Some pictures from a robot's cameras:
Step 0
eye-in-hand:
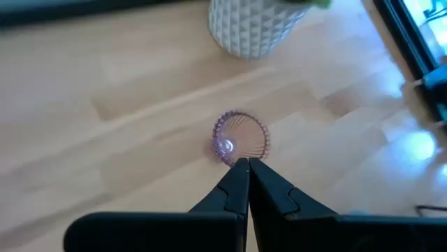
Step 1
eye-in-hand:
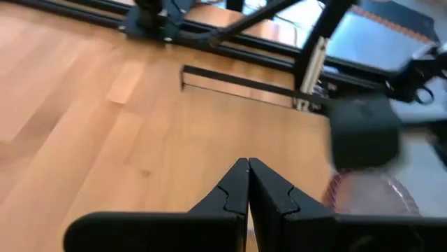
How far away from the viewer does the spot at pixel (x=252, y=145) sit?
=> Close to 264 millimetres.
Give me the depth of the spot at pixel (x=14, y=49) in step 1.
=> Estimated at 466 millimetres.
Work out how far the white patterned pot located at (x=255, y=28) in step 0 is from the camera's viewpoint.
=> Close to 307 millimetres.
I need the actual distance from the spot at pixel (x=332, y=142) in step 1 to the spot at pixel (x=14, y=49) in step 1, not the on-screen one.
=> I get 626 millimetres.
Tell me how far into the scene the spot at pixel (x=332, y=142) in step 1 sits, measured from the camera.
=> Around 143 millimetres.
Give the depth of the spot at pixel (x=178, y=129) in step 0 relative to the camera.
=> About 317 millimetres from the camera.
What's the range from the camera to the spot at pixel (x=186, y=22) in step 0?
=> Looks like 357 millimetres.
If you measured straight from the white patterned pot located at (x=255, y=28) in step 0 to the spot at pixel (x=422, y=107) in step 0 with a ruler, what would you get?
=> It comes to 484 millimetres.
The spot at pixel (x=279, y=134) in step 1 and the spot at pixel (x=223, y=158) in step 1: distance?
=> They're about 77 millimetres apart.
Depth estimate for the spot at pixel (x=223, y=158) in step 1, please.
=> Roughly 252 millimetres.
